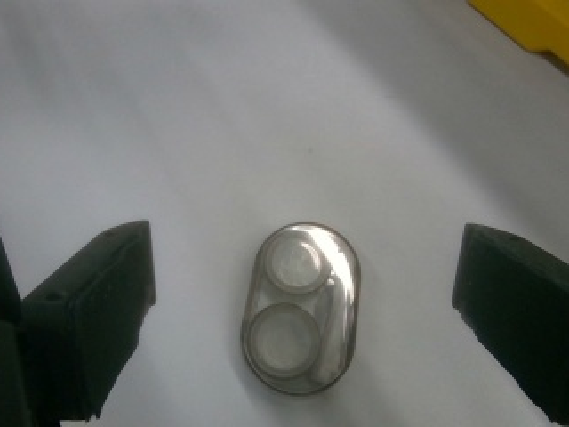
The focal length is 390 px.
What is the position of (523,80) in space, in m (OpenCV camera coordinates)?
(0.129, -0.072, 0.213)

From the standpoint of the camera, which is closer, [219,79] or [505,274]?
[505,274]

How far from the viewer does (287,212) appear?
0.176 meters

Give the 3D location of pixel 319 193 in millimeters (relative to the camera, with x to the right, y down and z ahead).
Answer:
(16, -9, 180)

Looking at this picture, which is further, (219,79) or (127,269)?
(219,79)

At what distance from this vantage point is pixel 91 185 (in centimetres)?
17.8

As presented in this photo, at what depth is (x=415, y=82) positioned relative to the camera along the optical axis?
0.689ft

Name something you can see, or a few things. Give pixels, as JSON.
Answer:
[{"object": "small clear oval case", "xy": [301, 308]}]

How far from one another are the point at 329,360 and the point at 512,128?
0.499 ft

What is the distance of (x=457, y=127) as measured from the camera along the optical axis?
0.652 feet

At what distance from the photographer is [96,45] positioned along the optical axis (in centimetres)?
21.4

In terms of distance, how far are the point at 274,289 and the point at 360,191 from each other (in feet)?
0.218

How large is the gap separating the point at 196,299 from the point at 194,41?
0.147 m

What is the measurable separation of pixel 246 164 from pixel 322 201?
0.041 meters

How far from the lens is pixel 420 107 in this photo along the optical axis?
0.667 ft

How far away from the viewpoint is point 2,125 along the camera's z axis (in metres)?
0.190

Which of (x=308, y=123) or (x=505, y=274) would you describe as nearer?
(x=505, y=274)

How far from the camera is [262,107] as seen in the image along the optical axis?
7.86 inches
